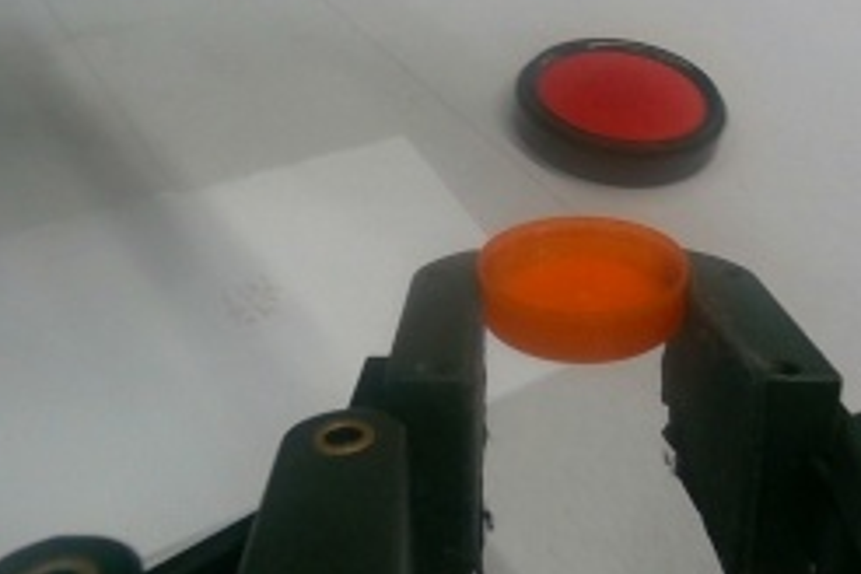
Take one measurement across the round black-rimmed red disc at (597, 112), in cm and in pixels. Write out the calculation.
True size ≈ 6.3 cm
Opposite edges: (526, 112), (722, 112)
Size in pixels = 722 - 526 = 196 px
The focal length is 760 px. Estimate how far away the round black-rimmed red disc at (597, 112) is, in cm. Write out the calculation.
Distance from the camera = focal length × true size / size in pixels = 760 × 6.3 / 196 = 24.4 cm
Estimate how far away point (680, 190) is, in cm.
23.4
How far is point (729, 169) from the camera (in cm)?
24.4
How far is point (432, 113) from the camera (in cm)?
25.4
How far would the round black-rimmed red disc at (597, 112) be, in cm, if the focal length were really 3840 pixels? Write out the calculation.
Distance from the camera = focal length × true size / size in pixels = 3840 × 6.3 / 196 = 123.4 cm
